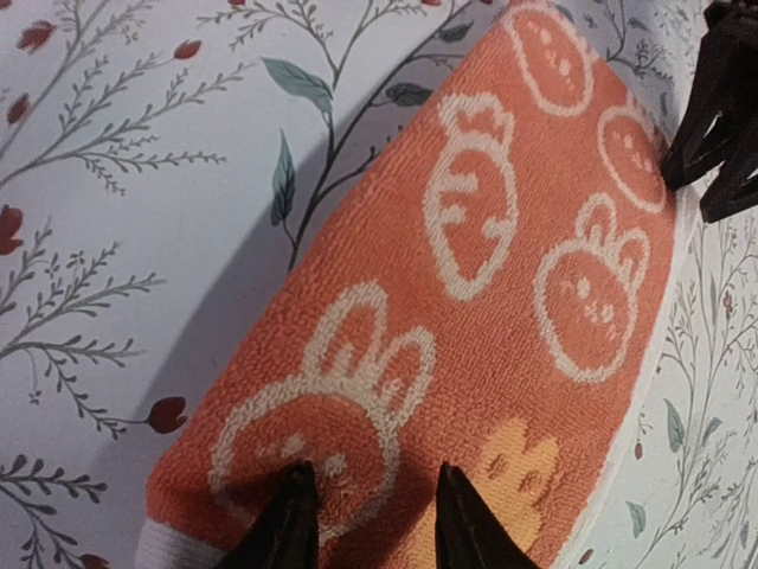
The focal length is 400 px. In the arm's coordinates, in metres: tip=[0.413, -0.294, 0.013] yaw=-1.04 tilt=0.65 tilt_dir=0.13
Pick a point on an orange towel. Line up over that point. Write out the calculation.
Orange towel: pixel (464, 319)
Going straight down, the gripper lands at: (376, 483)
Error right in the picture ≈ 0.024 m
Error up in the picture ≈ 0.041 m
Picture right, in the arm's axes = (cos(yaw), sin(yaw)) = (cos(-1.04), sin(-1.04)) = (0.506, -0.862)
Picture up, in the arm's axes = (-sin(yaw), cos(yaw)) = (0.862, 0.506)
Move = error right × picture right + error up × picture up = 0.024 × (0.506, -0.862) + 0.041 × (0.862, 0.506) = (0.047, 0.000) m
Target = tip + move = (0.413, -0.294) + (0.047, 0.000) = (0.460, -0.294) m
Length of the move = √(0.047² + 0.000²) = 0.047 m
Lined up already (within 0.02 m)? 0.047 ≥ 0.02, so no
